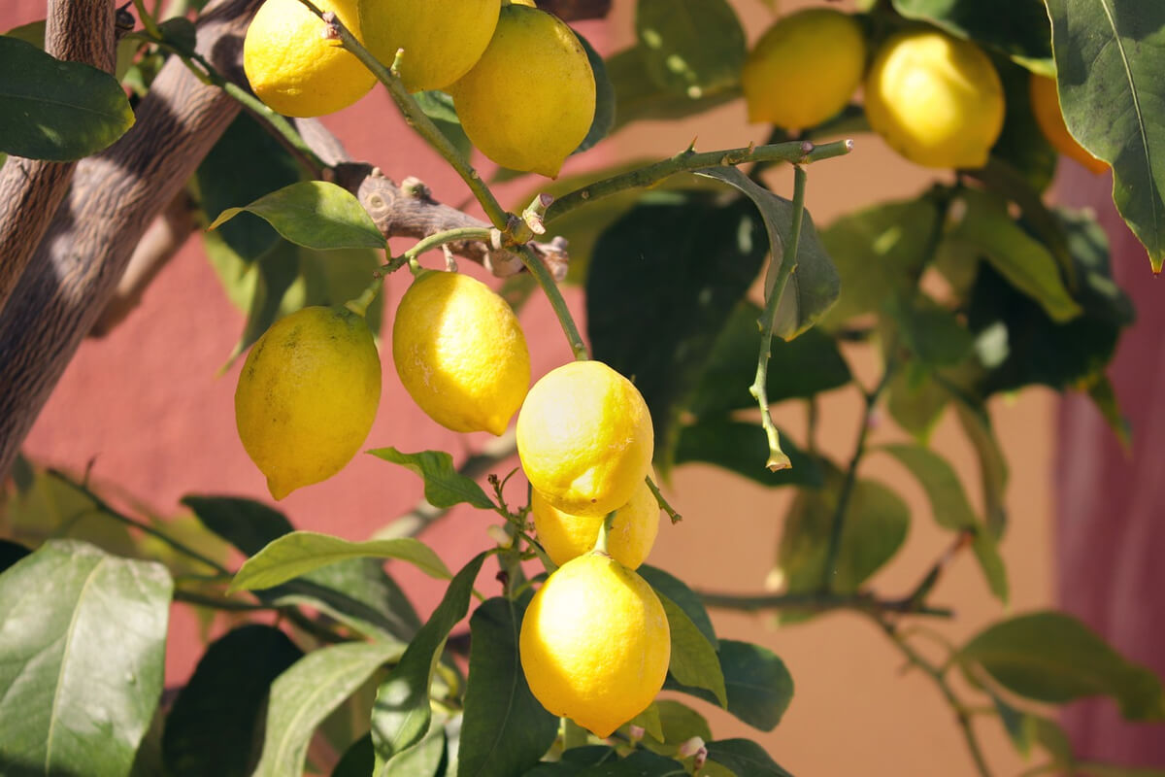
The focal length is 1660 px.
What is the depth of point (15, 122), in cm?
68.4
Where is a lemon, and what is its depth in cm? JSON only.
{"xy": [307, 396], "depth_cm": 65.9}
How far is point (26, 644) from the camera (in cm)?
77.2
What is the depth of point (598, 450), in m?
0.62
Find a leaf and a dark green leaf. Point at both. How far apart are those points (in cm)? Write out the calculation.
Leaf: pixel (327, 553), depth ~ 76.4 cm
Dark green leaf: pixel (418, 670), depth ~ 71.6 cm
Difference in the image plane ~ 6.6 cm
Depth difference = 76.4 - 71.6 = 4.8 cm
Straight-line distance = sqrt(difference in the image plane**2 + depth difference**2) = sqrt(6.6**2 + 4.8**2) = 8.2 cm
